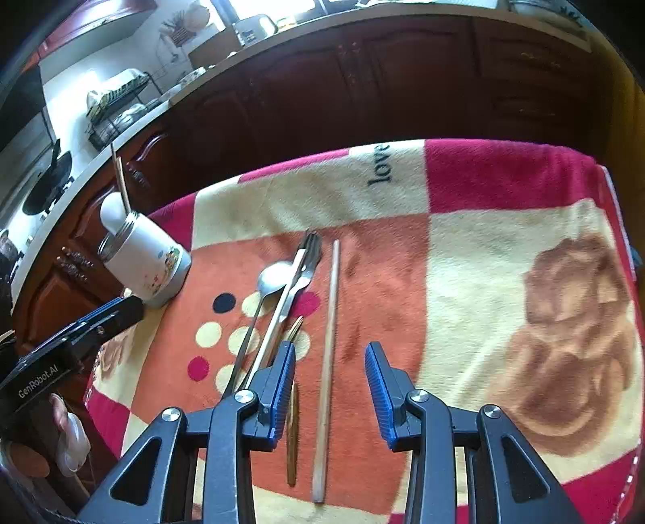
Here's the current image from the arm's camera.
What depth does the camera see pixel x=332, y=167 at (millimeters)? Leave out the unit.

259

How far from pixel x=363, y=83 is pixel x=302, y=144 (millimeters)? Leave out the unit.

373

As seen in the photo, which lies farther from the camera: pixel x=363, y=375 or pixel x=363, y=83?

pixel x=363, y=83

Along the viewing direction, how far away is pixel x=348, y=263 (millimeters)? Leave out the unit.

235

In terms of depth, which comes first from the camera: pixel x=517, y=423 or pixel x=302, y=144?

pixel x=517, y=423

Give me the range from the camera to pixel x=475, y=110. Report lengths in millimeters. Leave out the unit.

565

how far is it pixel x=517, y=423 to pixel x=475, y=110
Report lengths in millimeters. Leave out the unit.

909

